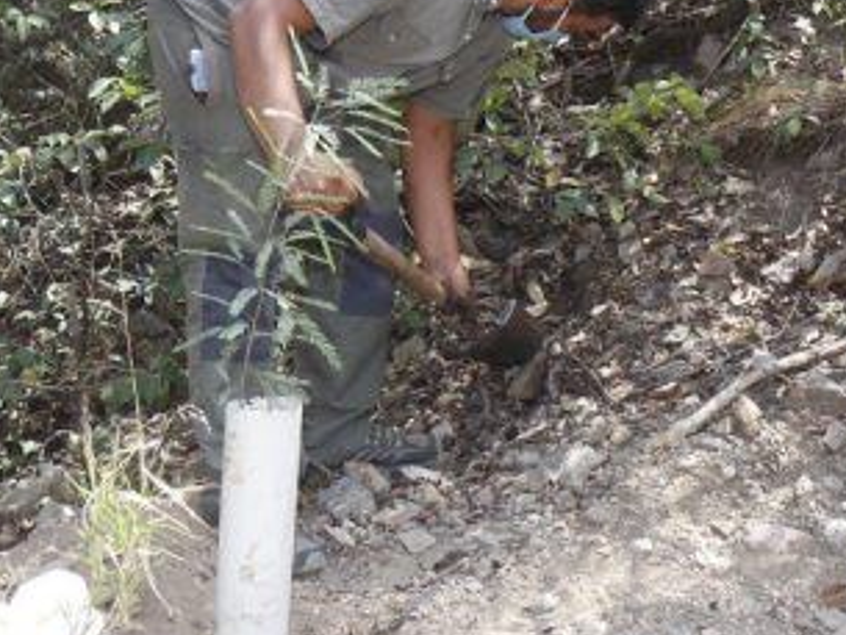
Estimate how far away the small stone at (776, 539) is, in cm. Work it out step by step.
Endpoints: (741, 532), (810, 542)
Actual span ≈ 12.6 cm
Span in pixels = √((810 − 741)² + (542 − 532)²) = 70 px
Focal length ≈ 1590 px
Depth = focal length × actual span / span in pixels = 1590 × 12.6 / 70 = 286.2 cm
